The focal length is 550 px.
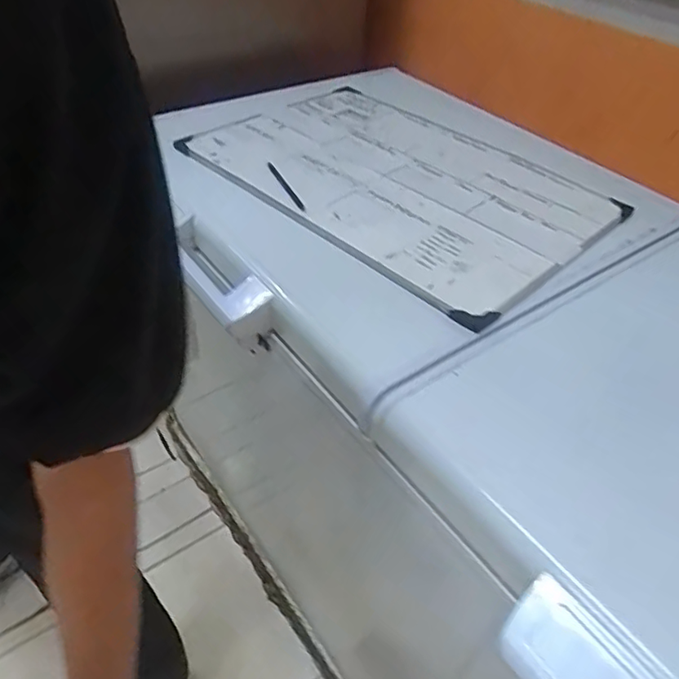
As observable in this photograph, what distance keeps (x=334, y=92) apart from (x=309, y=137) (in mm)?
236

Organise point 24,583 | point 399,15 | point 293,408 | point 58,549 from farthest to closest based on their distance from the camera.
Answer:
point 399,15, point 24,583, point 293,408, point 58,549

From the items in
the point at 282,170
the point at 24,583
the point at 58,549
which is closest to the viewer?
the point at 58,549

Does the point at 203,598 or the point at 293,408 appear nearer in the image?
the point at 293,408

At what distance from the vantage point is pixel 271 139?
0.892 meters

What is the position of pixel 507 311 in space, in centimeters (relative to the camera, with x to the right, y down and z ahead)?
(18.7, -3.1, 61.9)

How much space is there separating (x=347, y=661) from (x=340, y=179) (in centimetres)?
87.9

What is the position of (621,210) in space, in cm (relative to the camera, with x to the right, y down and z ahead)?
(40.1, -18.4, 78.8)

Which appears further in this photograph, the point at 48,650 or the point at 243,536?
the point at 243,536

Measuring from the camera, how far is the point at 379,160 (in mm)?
865

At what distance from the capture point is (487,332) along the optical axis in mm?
602

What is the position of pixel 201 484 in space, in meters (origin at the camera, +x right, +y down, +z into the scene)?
(-0.344, 0.362, 1.385)

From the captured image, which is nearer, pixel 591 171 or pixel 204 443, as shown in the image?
pixel 591 171

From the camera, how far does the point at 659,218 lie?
78.3cm

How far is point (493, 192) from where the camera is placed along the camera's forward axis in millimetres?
810

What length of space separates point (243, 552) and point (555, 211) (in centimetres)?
100.2

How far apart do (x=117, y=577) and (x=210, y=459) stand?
1.008 meters

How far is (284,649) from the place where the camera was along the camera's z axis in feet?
3.776

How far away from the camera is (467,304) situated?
0.621 m

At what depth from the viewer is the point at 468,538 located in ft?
1.617

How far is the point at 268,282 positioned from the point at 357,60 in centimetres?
99.1

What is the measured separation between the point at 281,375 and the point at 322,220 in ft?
1.250

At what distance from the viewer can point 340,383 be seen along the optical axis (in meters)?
0.592
